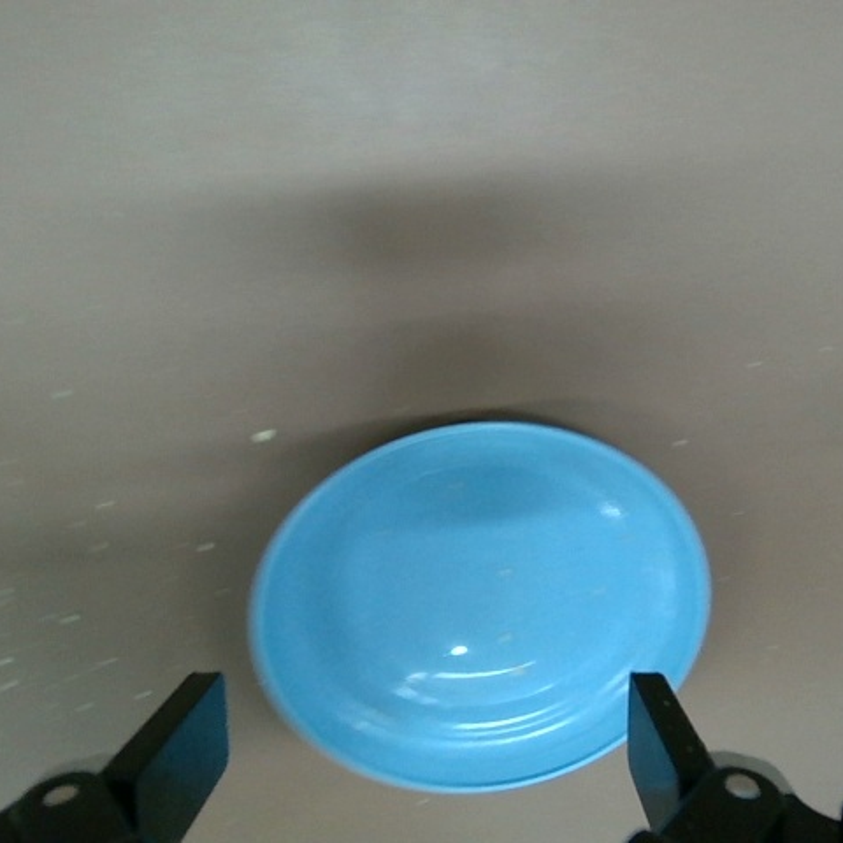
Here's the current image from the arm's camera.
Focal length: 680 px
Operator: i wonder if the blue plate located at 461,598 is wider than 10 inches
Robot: No
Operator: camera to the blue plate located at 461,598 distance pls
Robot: 12.5 inches
